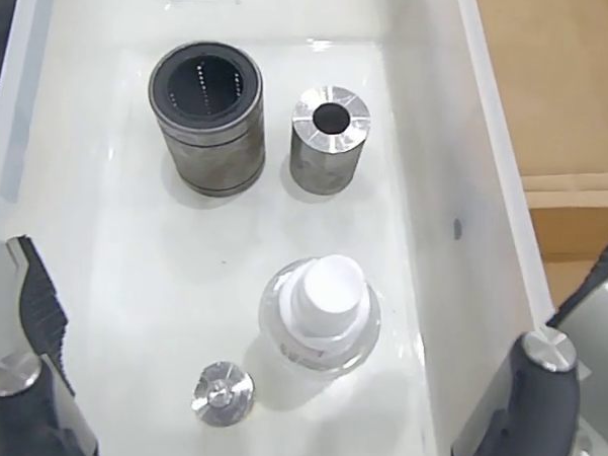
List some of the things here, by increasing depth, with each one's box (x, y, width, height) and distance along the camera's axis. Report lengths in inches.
small silver metal part: [192, 361, 63, 67], 7.4 in
metal cylinder: [289, 86, 81, 110], 9.7 in
metal cylinder: [149, 42, 116, 155], 10.1 in

